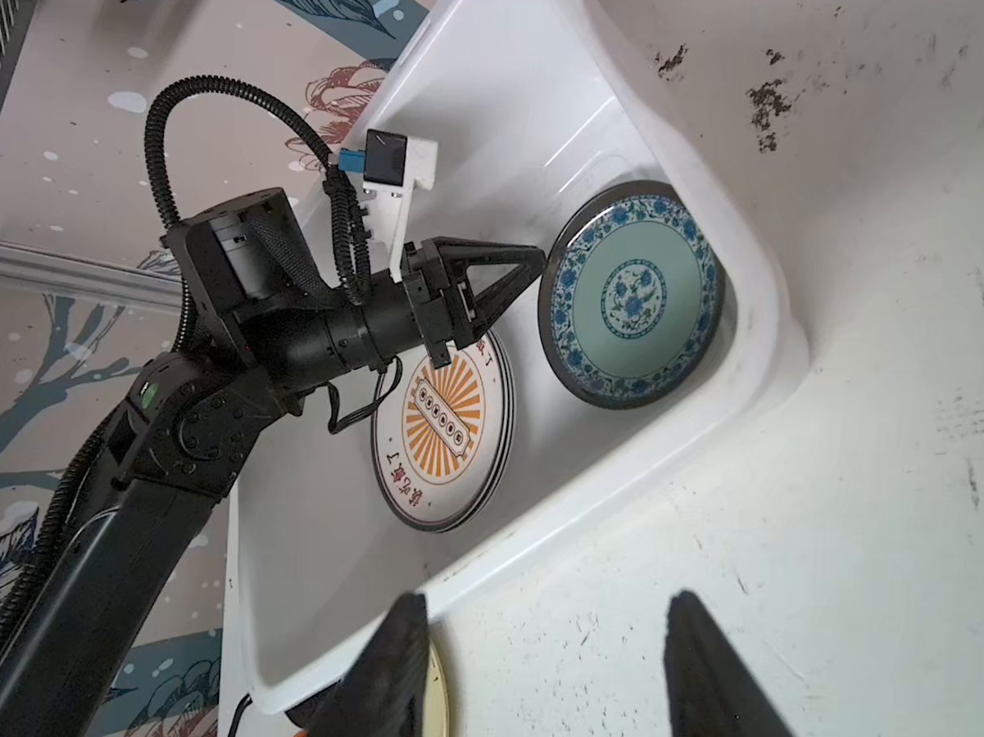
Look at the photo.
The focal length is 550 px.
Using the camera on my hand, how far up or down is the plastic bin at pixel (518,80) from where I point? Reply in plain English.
Estimate: 1.6 inches up.
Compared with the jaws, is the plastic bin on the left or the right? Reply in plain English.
The answer is left.
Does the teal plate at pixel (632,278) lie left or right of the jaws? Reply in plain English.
My answer: right.
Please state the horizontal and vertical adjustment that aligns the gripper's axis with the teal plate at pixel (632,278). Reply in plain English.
Shift 2.6 inches right and 3.0 inches down.
